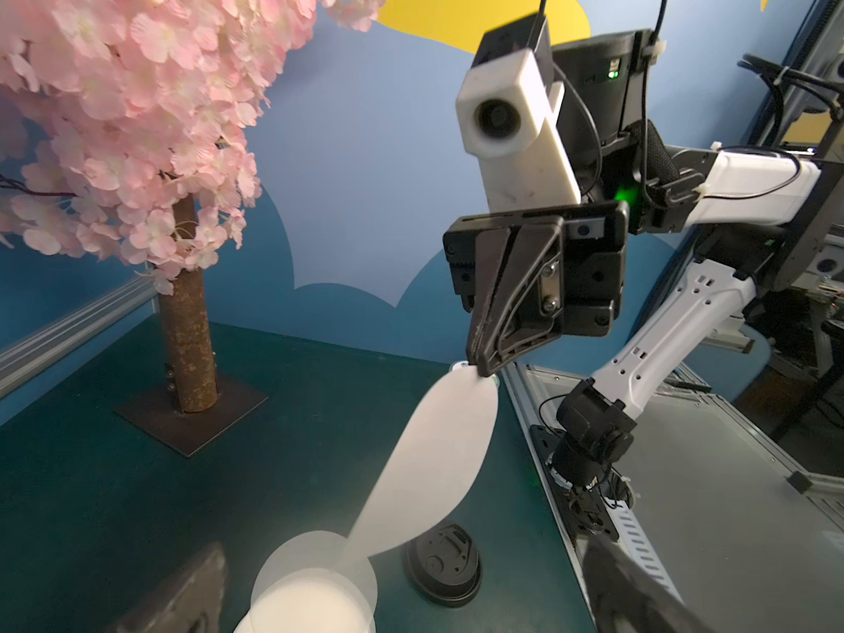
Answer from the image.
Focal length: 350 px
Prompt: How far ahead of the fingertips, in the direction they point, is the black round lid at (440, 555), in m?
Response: 0.183

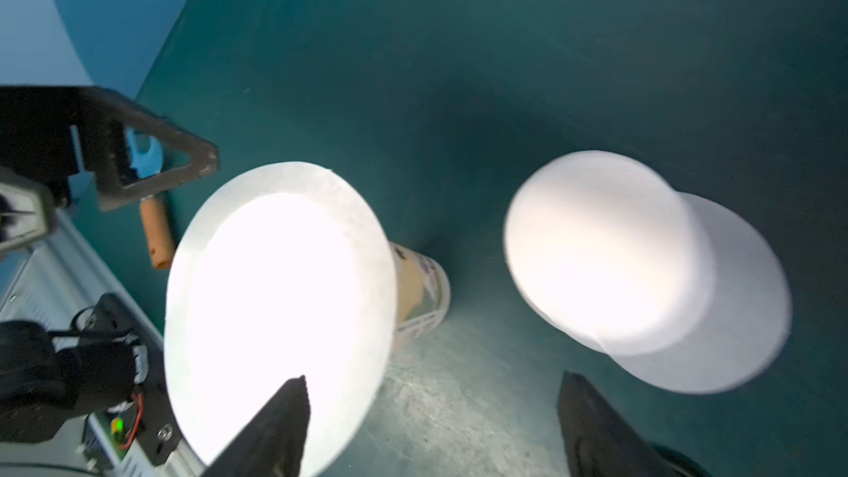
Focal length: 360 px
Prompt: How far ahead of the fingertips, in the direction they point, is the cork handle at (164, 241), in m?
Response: 0.292

